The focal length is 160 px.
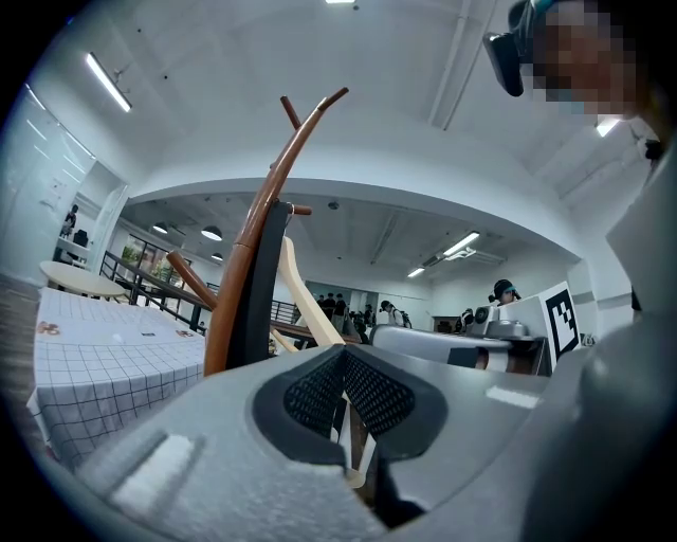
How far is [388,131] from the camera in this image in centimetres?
144.5

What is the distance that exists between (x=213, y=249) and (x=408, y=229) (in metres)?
6.689

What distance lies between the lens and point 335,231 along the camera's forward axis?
4.311 m

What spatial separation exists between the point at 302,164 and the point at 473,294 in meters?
5.221

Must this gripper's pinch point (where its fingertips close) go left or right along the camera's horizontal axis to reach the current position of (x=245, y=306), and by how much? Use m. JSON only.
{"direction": "left", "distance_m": 0.133}

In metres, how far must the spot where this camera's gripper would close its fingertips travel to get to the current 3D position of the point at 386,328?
0.030

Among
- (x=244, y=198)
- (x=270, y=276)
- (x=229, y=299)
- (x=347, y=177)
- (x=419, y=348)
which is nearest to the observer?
(x=419, y=348)

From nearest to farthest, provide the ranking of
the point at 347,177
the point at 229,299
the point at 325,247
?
the point at 229,299 → the point at 347,177 → the point at 325,247

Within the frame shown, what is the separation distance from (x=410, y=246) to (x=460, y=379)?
4701mm

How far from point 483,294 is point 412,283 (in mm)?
2389

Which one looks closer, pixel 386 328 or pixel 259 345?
pixel 386 328

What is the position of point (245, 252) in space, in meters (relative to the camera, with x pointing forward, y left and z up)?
(0.196, 0.128, 0.021)

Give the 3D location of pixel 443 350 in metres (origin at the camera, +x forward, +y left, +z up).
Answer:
(0.092, -0.072, -0.058)

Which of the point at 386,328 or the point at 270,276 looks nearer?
the point at 386,328

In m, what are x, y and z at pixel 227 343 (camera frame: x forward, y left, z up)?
(0.173, 0.149, -0.100)

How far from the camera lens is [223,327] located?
17.1 centimetres

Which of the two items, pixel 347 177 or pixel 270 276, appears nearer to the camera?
pixel 270 276

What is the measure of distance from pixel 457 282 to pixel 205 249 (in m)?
8.973

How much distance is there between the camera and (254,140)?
151.4 centimetres

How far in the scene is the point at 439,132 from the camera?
4.759 ft

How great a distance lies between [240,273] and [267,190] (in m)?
0.135

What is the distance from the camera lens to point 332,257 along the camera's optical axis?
540.2cm

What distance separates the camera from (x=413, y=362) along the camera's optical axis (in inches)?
2.88

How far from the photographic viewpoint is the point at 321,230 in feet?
14.367

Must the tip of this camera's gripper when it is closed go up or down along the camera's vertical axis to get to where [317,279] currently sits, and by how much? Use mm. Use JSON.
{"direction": "down", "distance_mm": 352}

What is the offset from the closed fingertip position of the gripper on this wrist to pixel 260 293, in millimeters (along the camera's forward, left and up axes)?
(90, 116, 19)

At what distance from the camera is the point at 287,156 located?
24.6cm
